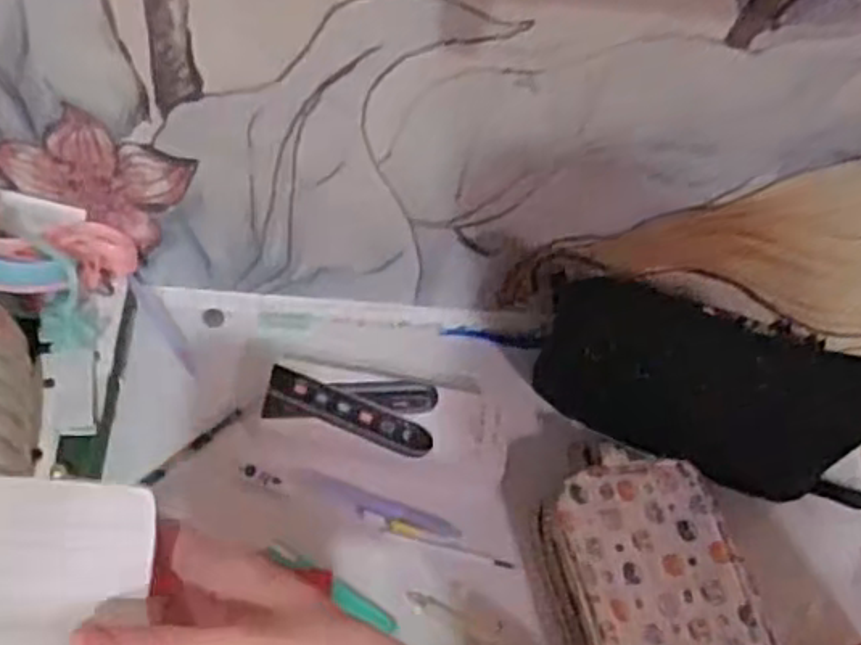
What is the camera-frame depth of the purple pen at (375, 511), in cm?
75.2
